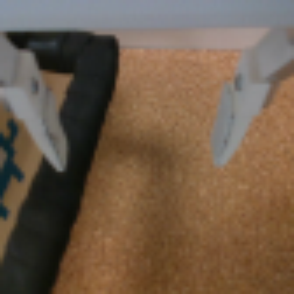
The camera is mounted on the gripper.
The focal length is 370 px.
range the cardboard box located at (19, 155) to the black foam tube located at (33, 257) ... 13 centimetres
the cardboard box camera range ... 30 centimetres
